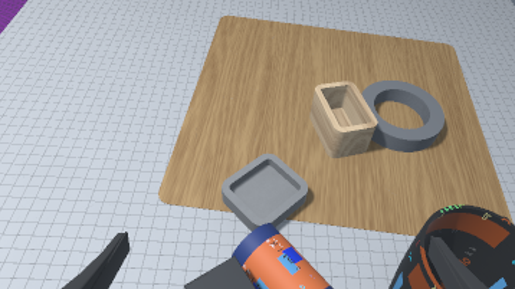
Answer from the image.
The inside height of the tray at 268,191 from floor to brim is 1.2 centimeters.
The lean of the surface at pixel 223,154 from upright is 90 degrees.
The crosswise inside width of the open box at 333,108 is 4.1 centimeters.
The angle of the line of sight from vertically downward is 40 degrees.
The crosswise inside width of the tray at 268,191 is 5.5 centimeters.
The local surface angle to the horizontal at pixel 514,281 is 88 degrees.
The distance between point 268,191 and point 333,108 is 16.5 centimeters.
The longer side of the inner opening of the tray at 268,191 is 6.3 centimeters.
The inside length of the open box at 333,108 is 6.9 centimeters.
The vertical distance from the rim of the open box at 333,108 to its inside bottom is 4.2 centimeters.
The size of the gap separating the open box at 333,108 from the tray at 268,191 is 6.3 centimeters.
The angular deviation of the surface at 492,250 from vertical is 2 degrees.
